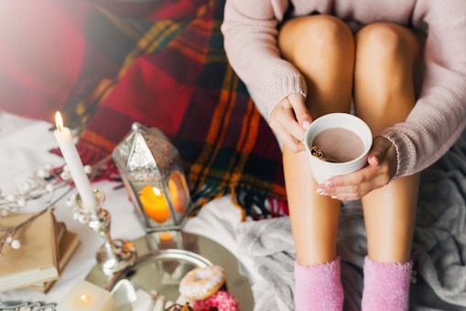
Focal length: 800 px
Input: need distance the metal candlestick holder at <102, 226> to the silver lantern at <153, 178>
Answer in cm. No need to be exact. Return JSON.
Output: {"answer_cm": 12}
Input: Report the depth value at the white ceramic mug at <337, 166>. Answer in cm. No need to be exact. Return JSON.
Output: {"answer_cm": 103}
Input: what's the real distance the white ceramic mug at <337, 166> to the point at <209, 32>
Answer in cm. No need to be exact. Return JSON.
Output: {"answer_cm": 78}
